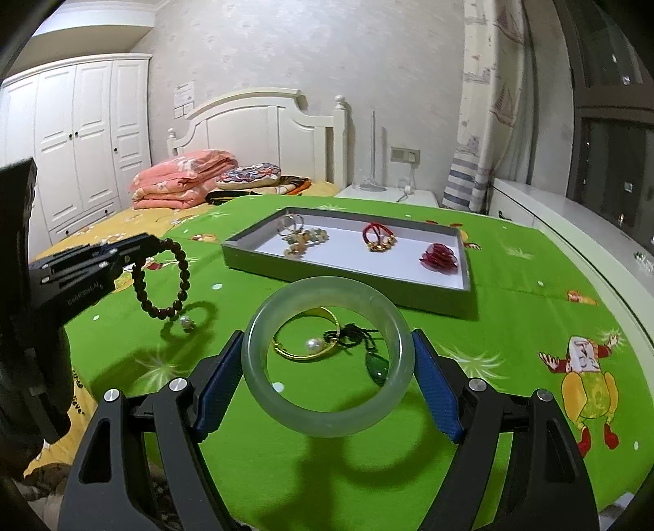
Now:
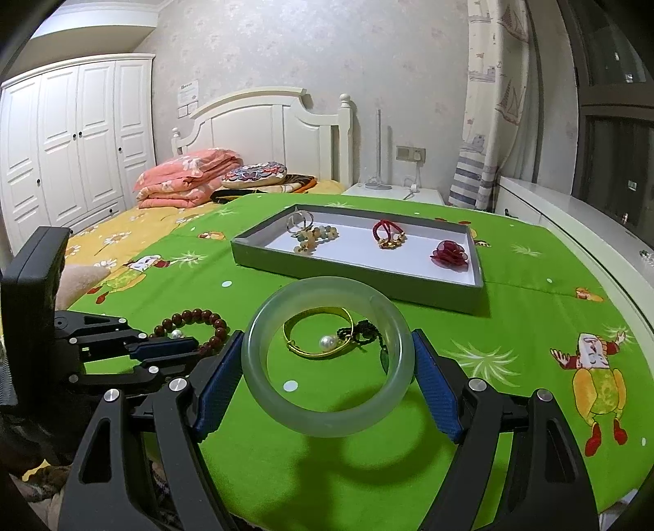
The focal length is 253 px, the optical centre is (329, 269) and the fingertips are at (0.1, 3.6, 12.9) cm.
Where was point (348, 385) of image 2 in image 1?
[339, 387]
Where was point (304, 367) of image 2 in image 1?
[291, 369]
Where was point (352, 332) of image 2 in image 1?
[338, 335]
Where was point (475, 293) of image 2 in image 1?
[464, 296]
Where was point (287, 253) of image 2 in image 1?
[276, 256]
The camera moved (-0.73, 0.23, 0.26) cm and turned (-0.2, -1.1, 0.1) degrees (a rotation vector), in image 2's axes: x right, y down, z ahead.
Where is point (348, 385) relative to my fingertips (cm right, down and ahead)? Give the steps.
In image 1: (339, 387)
Lens distortion: small
Without the rotation = (339, 387) rotated by (0.2, 1.1, -0.1) degrees = (344, 386)
Parallax in x = 344 - 348 = -4 px, too small to triangulate
Depth ~ 16.4 cm
Right of the camera ~ 1.3 cm
Down from the camera ~ 8.1 cm
From the fingertips = (right, down, depth) - fingertips = (1.3, 8.1, 16.4) - (0.1, 3.6, 12.9) = (1.2, 4.5, 3.5) cm
If I closed now, would that point be between the fingertips? no
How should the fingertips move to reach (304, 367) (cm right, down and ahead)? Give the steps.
In image 1: (291, 369)
Lens distortion: small
Without the rotation = (291, 369) rotated by (0.2, 1.1, -0.1) degrees = (296, 368)
Parallax in x = 296 - 304 = -8 px, too small to triangulate
Depth ~ 17.9 cm
Right of the camera ~ -1.9 cm
Down from the camera ~ 7.3 cm
From the fingertips = (right, down, depth) - fingertips = (-1.9, 7.3, 17.9) - (0.1, 3.6, 12.9) = (-2.0, 3.7, 5.0) cm
If I closed now, would that point be between the fingertips? no
